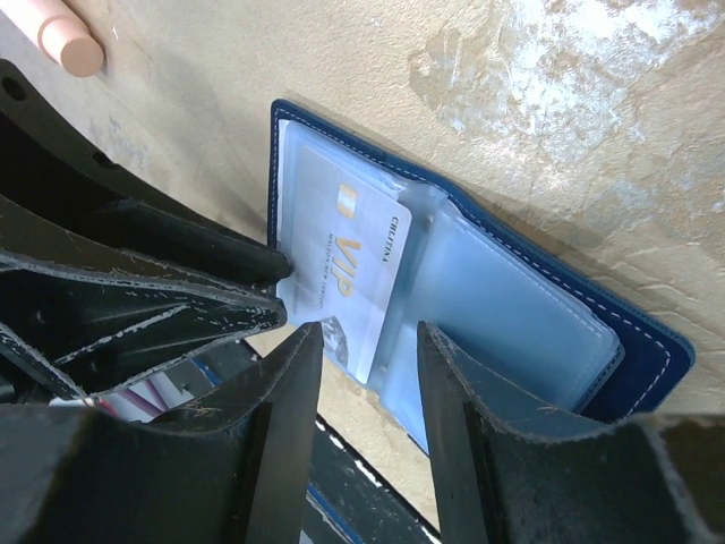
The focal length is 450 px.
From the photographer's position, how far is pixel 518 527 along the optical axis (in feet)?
0.19

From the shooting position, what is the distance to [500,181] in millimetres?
126

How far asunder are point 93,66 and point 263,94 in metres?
0.16

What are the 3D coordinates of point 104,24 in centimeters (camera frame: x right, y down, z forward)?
(-15.8, -15.1, 26.1)

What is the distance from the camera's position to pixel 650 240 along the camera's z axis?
0.10m

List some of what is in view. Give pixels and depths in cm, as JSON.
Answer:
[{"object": "card", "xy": [357, 266], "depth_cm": 16.1}, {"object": "wallet", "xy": [646, 353], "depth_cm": 10.9}]

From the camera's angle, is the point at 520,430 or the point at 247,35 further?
the point at 247,35

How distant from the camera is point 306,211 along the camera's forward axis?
170 mm

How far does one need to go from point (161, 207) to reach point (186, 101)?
91mm

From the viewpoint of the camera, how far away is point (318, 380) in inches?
5.41

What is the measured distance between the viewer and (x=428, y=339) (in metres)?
0.13

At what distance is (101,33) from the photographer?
267mm

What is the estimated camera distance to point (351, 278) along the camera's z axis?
0.545ft

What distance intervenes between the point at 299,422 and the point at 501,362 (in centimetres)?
6.1

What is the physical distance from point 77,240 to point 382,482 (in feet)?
0.57

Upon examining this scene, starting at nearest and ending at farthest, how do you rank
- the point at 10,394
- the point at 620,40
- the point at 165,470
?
the point at 165,470 < the point at 620,40 < the point at 10,394

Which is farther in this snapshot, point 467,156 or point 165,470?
point 467,156

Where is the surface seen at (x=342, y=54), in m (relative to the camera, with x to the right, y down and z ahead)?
(-0.010, -0.075, 0.149)
